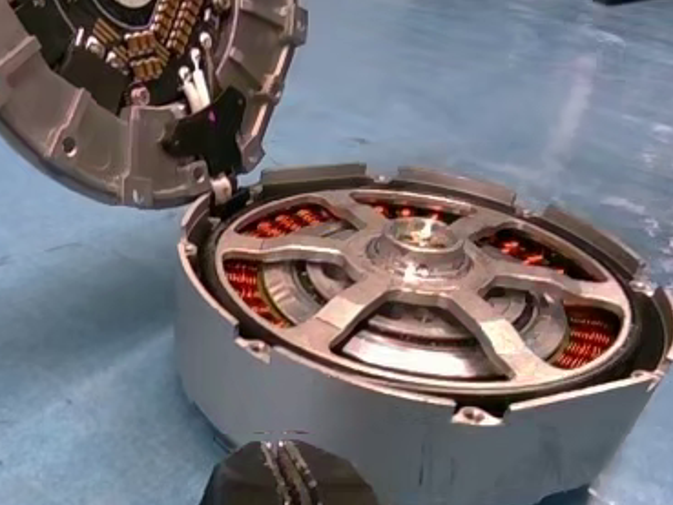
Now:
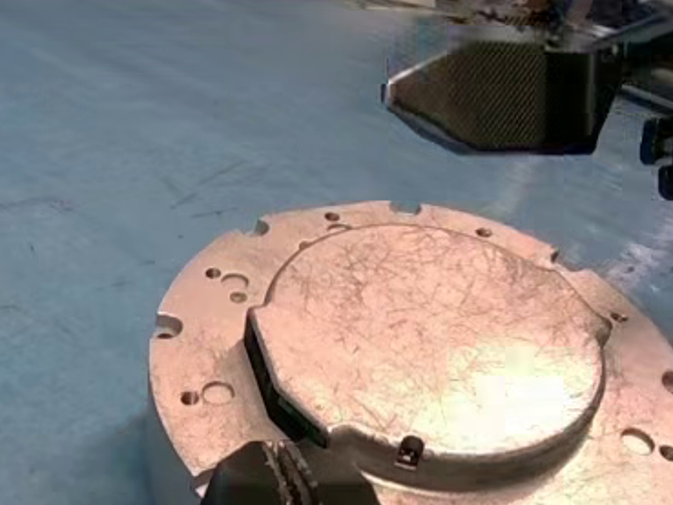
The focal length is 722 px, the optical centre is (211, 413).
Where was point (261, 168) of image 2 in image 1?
[297, 105]
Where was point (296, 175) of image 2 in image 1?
[331, 108]
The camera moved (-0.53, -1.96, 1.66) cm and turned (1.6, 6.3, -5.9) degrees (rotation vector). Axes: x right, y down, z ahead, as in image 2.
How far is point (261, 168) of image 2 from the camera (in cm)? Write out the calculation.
Match in image 1: (297, 105)
Lens distortion: small
With the camera's turn undone = (297, 105) rotated by (-1.6, -6.3, 5.9) degrees = (246, 137)
Shift in y = 137 - 168 = -31 px
Pixels from centre = 137 - 413 = -276 px
Depth = (focal length * move down - pixels from centre * move ahead) / shift = (722 * (-1.96) - (-276) * 1.66) / (-31) = (-1415.12 - (-458.16)) / (-31) = -956.96 / (-31) = 30.9 cm
